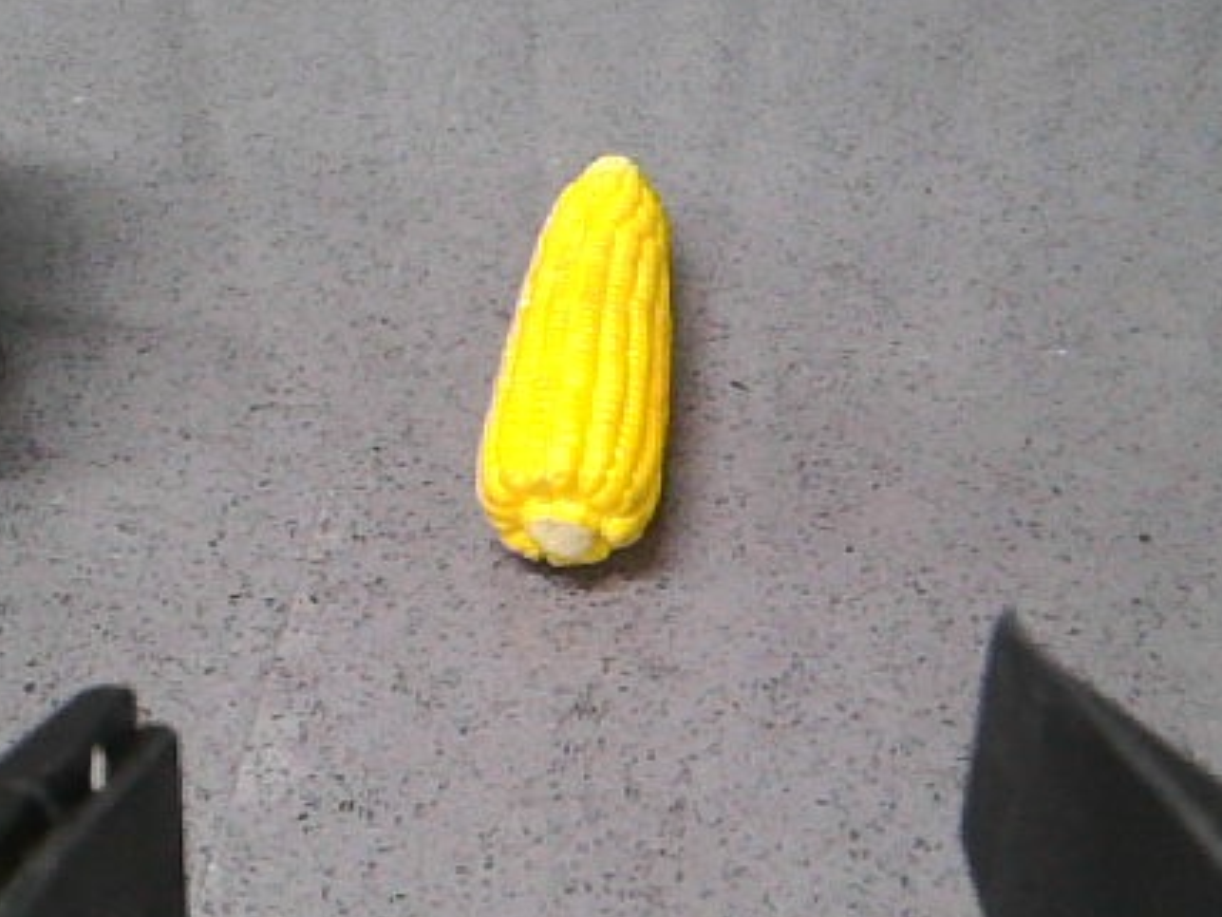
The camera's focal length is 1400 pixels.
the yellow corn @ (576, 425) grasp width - 48 millimeters
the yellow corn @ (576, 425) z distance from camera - 375 millimeters
